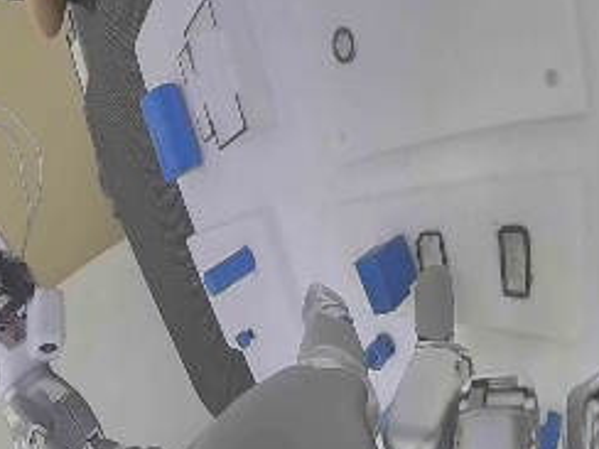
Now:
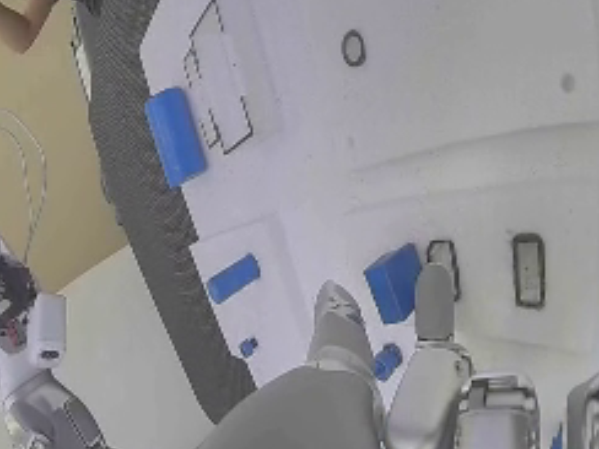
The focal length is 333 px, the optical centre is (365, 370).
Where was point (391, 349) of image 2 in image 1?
[384, 339]
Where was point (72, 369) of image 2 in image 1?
[70, 362]
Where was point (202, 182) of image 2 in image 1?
[197, 177]
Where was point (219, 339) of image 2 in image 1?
[216, 332]
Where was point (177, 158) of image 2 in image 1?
[173, 152]
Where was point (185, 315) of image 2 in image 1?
[183, 308]
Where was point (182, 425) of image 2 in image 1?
[180, 416]
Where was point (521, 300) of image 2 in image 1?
[507, 290]
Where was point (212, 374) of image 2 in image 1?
[210, 366]
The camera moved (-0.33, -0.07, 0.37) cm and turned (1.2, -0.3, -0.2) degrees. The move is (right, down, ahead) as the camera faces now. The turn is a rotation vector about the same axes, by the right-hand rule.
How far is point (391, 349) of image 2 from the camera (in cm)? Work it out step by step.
Match in image 1: (384, 339)
Lens distortion: too large to triangulate
Depth by eye ~ 19.1 cm
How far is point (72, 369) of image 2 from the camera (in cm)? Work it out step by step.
Match in image 1: (70, 362)
Lens distortion: too large to triangulate
Depth by eye ~ 105.1 cm
